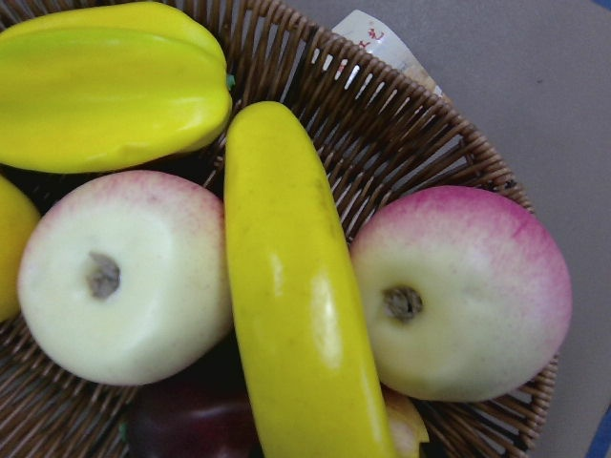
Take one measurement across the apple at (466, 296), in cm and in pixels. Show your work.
Actual size ≈ 7.2 cm
Endpoints: (442, 186), (490, 398)
Size in the image = √((490 − 442)² + (398 − 186)²) = 217 px
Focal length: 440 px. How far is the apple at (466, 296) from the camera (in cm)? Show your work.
Depth = focal length × actual size ÷ size in the image = 440 × 7.2 ÷ 217 = 14.6 cm
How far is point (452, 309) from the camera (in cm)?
13.6
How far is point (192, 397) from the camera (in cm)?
15.3
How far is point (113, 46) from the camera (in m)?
0.154
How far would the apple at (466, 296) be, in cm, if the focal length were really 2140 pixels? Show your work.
Depth = focal length × actual size ÷ size in the image = 2140 × 7.2 ÷ 217 = 71.0 cm
